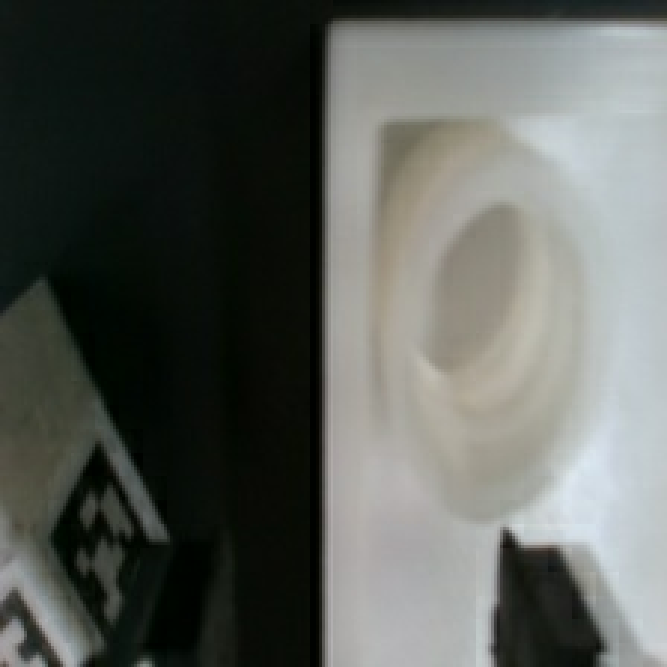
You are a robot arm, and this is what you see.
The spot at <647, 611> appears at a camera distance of 115 mm.
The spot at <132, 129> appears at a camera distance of 90 mm.
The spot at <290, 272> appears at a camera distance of 97 mm.
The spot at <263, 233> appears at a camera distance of 95 mm.
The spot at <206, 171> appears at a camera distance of 92 mm.
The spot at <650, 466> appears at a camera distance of 106 mm.
